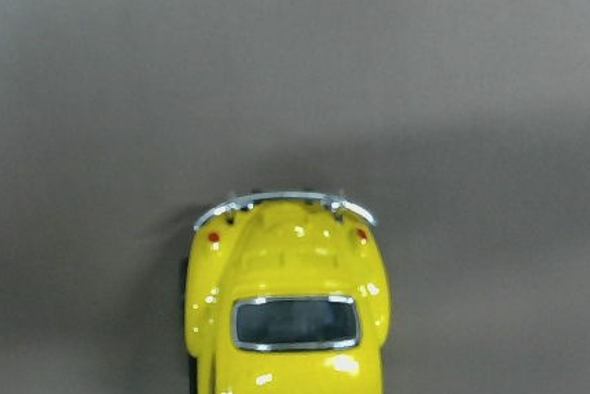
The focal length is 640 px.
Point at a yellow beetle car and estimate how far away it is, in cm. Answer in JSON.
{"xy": [285, 302], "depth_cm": 13.1}
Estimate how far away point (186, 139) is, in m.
0.153
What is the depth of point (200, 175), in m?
0.155
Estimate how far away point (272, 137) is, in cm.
15.4
